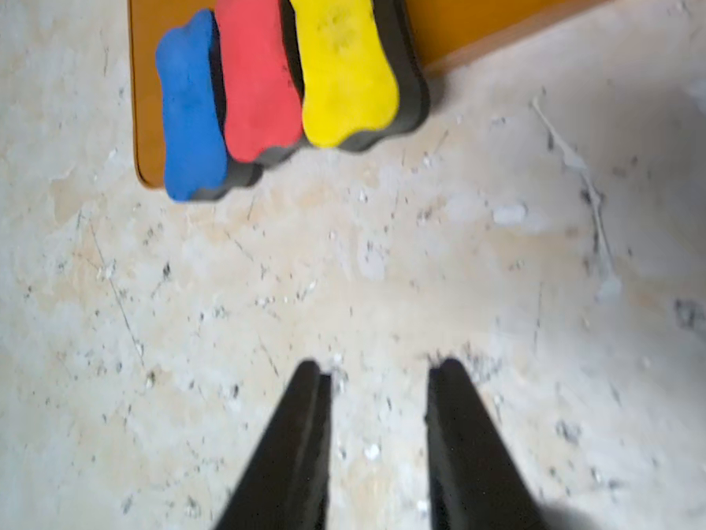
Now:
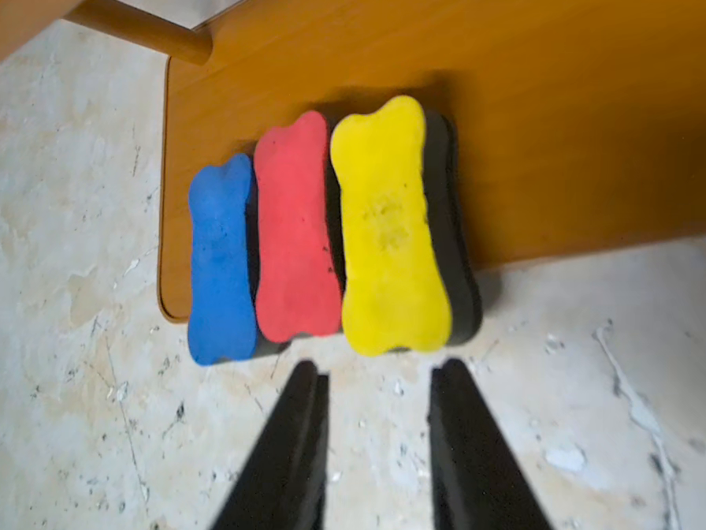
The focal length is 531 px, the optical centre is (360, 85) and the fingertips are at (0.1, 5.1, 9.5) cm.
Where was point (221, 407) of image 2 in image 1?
[203, 257]
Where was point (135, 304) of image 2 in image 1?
[116, 190]
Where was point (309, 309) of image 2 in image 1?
[272, 123]
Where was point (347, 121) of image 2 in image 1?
out of view
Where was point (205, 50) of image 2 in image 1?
out of view
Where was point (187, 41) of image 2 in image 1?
out of view
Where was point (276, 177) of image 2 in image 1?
[235, 19]
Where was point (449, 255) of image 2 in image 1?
[395, 45]
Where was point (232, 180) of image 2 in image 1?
[195, 33]
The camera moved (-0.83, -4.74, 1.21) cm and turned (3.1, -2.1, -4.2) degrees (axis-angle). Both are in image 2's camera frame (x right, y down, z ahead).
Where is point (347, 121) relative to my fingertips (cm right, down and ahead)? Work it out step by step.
In image 1: out of view, so can't triangulate
Depth by eye ≈ 18.2 cm
Right of the camera = (x - centre x) · depth / focal length = (347 - 360) · 18.2 / 531 = -0.4 cm
Down from the camera = (y - centre y) · depth / focal length = (121 - 85) · 18.2 / 531 = 1.2 cm
From the fingertips = (right, down, depth) - fingertips = (-0.4, 1.2, 18.2) - (0.1, 5.1, 9.5) = (-0.5, -3.9, 8.7) cm
Would closing now pinch that exact spot? no
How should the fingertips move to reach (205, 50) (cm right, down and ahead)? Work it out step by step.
In image 1: out of view, so can't triangulate
Depth by eye ≈ 27.1 cm
Right of the camera = (x - centre x) · depth / focal length = (205 - 360) · 27.1 / 531 = -7.9 cm
Down from the camera = (y - centre y) · depth / focal length = (50 - 85) · 27.1 / 531 = -1.8 cm
From the fingertips = (right, down, depth) - fingertips = (-7.9, -1.8, 27.1) - (0.1, 5.1, 9.5) = (-8.0, -6.9, 17.6) cm
Would closing now pinch that exact spot? no
